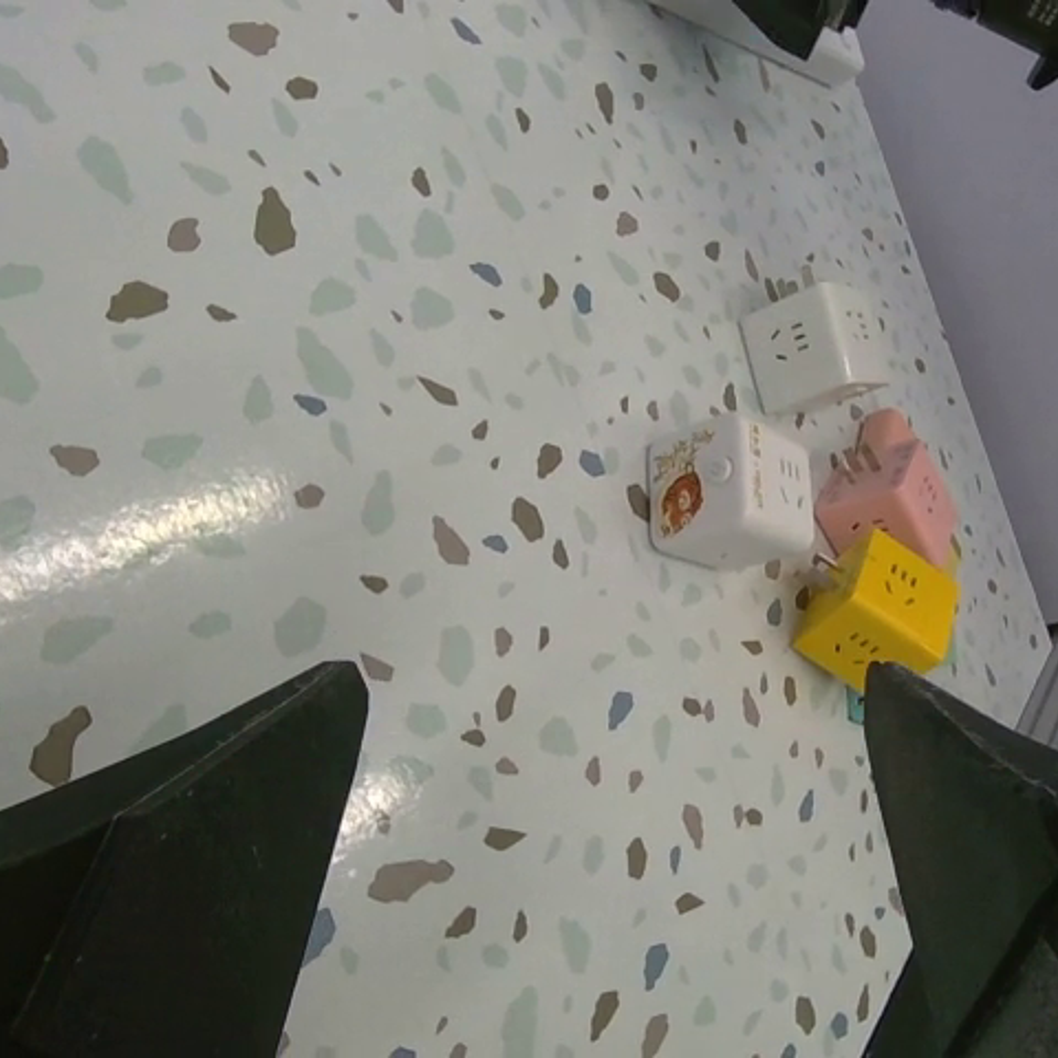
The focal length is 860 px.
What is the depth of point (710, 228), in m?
0.504
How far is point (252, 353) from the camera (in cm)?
27.2
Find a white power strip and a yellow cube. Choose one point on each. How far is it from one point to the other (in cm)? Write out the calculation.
White power strip: at (836, 60), depth: about 65.0 cm
Yellow cube: at (891, 605), depth: about 43.5 cm
Difference in the image plane: about 39.8 cm
Depth difference = 65.0 - 43.5 = 21.5 cm
Straight-line distance = sqrt(difference in the image plane^2 + depth difference^2) = sqrt(39.8^2 + 21.5^2) = 45.2 cm
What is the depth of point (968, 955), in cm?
10.1
